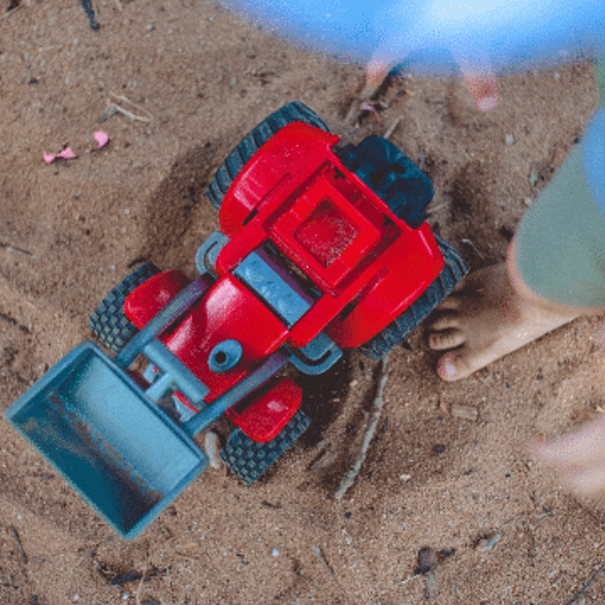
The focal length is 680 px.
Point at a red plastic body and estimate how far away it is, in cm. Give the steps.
Location: (314, 251)
Endpoints: (199, 376), (368, 187)
Apparent size = √((368 - 199)² + (376 - 187)²) = 254 px
Real size ≈ 17.0 cm
Depth = focal length × real size / apparent size = 680 × 17.0 / 254 = 45.5 cm
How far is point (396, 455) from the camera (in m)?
0.572
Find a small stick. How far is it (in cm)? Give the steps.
Location: (366, 435)
Endpoints: (339, 499), (385, 359)
Apparent size = √((385 - 339)² + (499 - 359)²) = 147 px
Real size ≈ 12.3 cm
Depth = focal length × real size / apparent size = 680 × 12.3 / 147 = 56.9 cm
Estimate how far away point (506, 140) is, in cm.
59.5
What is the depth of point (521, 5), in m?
0.593
